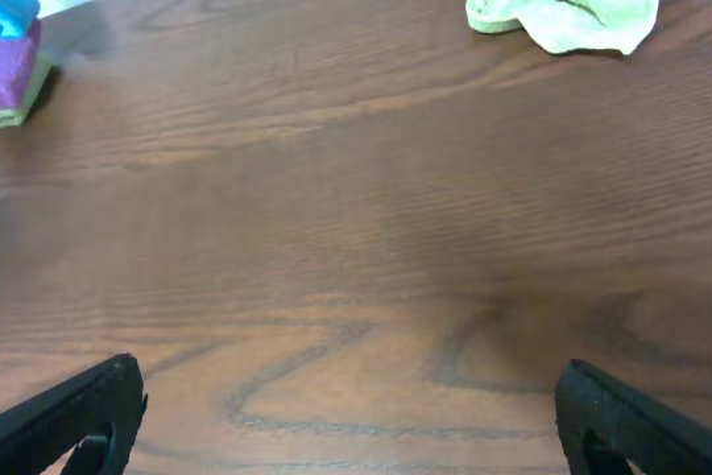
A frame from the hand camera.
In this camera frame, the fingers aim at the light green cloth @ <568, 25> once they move up.
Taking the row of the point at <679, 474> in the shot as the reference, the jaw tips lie above it.
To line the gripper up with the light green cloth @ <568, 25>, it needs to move 16.9 centimetres right.
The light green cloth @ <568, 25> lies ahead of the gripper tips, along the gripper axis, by 28.9 centimetres.
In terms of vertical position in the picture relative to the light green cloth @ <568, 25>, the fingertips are further down.
